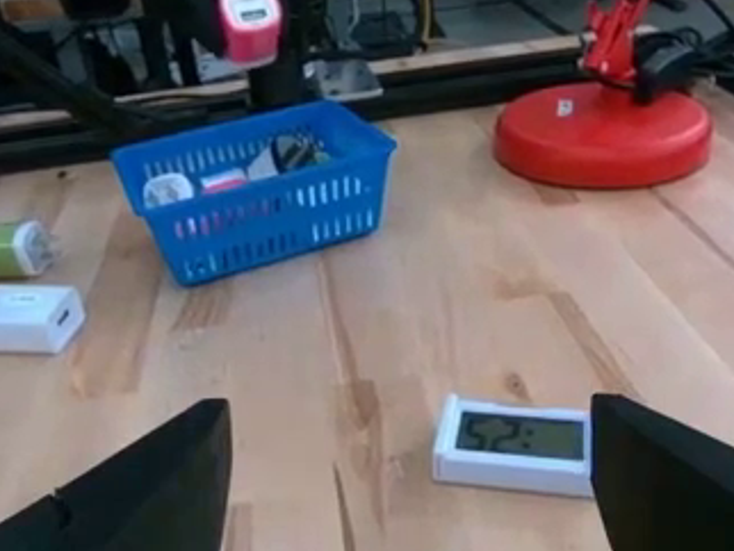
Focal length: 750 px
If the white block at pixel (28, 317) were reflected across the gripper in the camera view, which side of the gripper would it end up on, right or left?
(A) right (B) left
A
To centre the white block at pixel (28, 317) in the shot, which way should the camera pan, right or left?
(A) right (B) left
B
